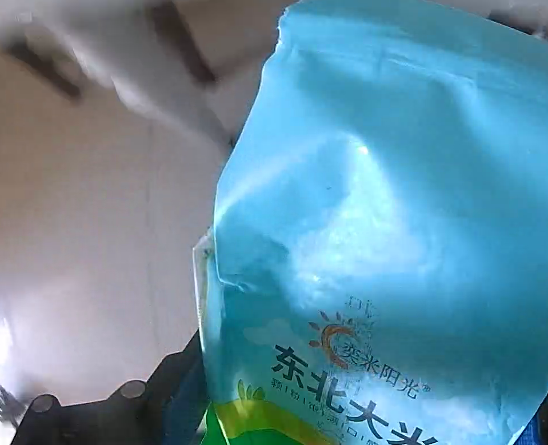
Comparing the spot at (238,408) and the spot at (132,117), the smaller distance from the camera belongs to the spot at (238,408).
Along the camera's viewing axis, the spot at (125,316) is 85.3 cm out.
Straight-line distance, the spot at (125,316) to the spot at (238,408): 87.9 cm.
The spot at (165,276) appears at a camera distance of 83.2 cm.
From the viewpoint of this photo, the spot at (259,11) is 77.6 cm away.
